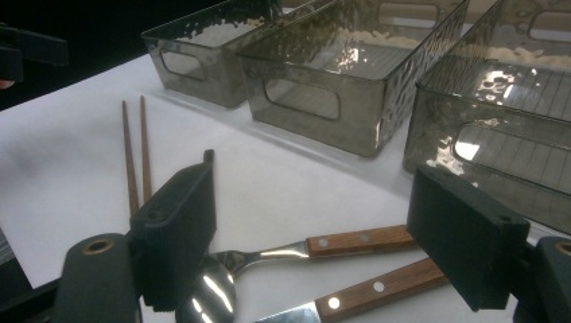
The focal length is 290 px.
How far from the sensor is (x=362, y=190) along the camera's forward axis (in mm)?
236

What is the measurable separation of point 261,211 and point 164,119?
8.00 inches

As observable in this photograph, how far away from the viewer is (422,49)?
9.95 inches

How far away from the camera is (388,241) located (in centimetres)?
18.6

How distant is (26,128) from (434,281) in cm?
48.5

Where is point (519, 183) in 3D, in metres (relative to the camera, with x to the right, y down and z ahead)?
(0.149, 0.014, 0.184)

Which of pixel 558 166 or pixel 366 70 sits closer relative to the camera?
pixel 558 166

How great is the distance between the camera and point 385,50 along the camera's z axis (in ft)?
1.42

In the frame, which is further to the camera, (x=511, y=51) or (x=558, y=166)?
(x=511, y=51)

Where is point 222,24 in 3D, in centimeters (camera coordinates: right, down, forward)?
(-10.2, -22.5, 48.1)

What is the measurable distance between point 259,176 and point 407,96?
0.508 feet

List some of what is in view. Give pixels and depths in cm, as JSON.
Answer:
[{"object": "fork handle", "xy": [357, 241], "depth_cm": 18.7}]

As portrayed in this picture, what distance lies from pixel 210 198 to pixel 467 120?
0.551ft

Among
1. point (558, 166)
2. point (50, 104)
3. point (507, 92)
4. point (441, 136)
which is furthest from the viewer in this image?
point (50, 104)

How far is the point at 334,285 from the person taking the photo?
181mm

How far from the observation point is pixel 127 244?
0.218 ft

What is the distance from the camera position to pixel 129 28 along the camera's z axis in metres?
0.60

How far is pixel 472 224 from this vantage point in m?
0.06
